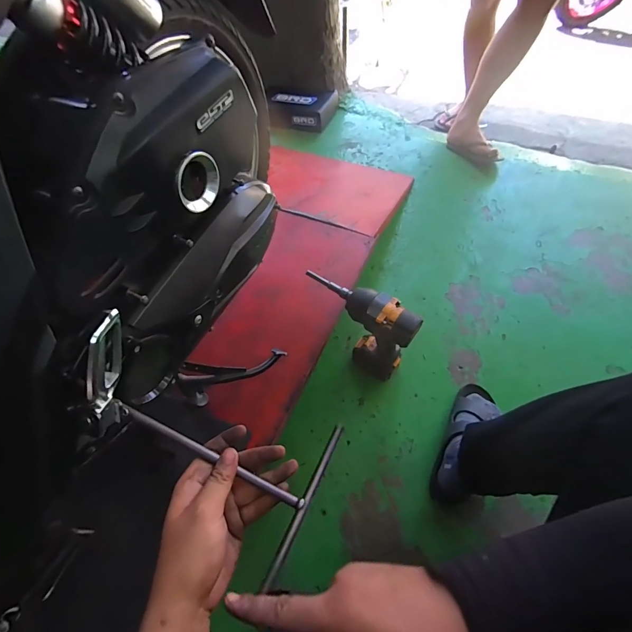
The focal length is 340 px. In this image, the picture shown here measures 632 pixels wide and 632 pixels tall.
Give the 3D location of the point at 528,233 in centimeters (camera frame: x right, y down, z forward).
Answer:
(71.4, -27.7, 115.1)

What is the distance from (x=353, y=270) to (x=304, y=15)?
3.631ft

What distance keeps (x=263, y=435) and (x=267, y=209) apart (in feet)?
1.430

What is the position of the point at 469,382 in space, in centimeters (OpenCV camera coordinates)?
(39.8, 17.4, 88.8)

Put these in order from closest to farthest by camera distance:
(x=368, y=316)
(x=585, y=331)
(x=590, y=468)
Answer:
(x=590, y=468) < (x=368, y=316) < (x=585, y=331)

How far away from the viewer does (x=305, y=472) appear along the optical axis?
79.9 cm

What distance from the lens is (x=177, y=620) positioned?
0.846ft

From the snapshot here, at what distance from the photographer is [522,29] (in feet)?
3.368

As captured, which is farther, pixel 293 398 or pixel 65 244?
pixel 293 398

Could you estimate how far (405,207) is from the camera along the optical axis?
4.040 ft

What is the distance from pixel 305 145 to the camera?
1.459 metres

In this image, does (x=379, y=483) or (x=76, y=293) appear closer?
(x=76, y=293)

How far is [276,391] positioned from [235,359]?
4.96 inches

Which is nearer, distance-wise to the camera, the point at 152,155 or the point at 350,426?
the point at 152,155

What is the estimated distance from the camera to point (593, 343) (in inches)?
37.15

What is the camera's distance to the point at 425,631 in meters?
0.234

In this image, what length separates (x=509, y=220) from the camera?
117.7cm

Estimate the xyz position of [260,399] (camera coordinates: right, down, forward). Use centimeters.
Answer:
(-12.0, 18.0, 74.4)

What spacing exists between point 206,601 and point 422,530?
580 mm

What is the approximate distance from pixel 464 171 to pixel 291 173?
0.660 meters

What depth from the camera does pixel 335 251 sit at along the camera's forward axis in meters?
0.940

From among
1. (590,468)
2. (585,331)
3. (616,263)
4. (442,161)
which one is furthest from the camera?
(442,161)

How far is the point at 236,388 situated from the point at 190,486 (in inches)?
17.56
